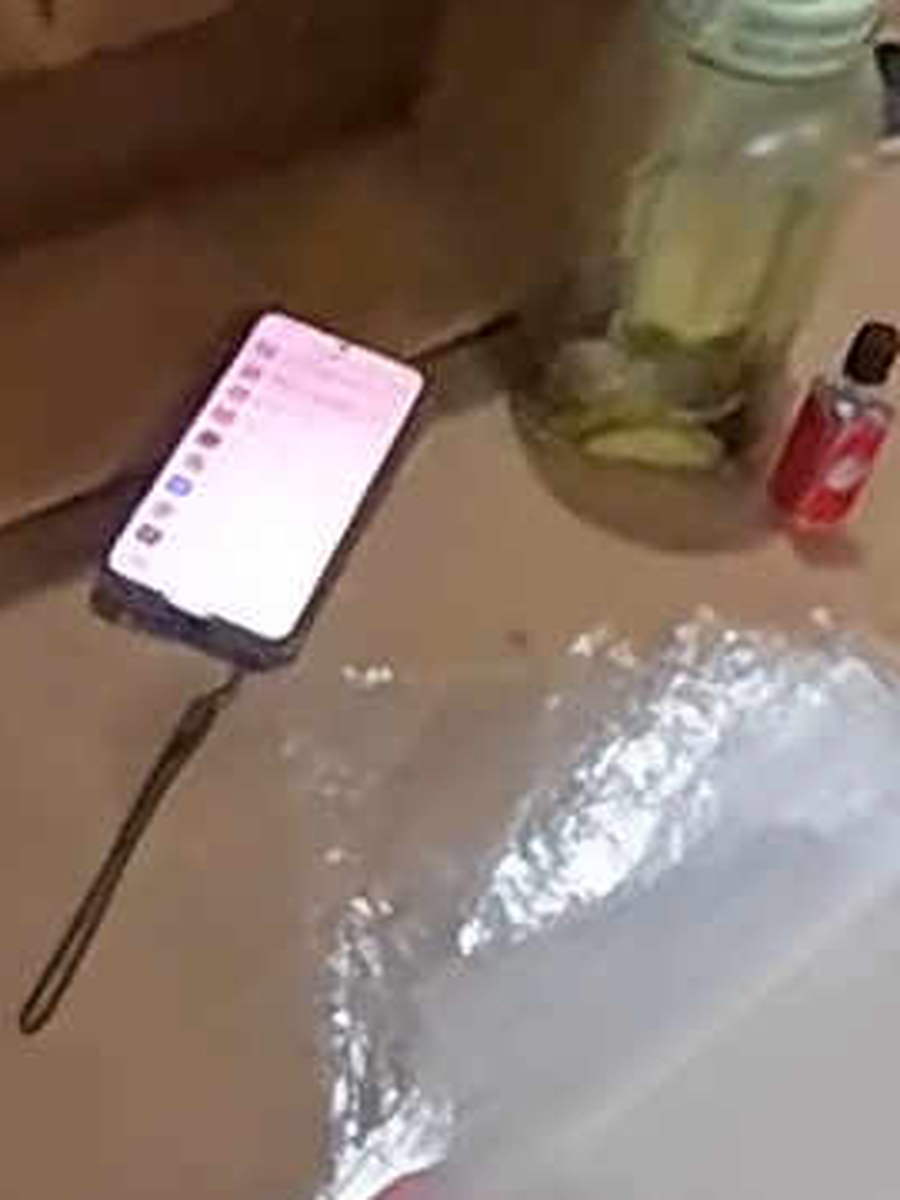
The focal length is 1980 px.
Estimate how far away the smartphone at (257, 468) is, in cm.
75.8
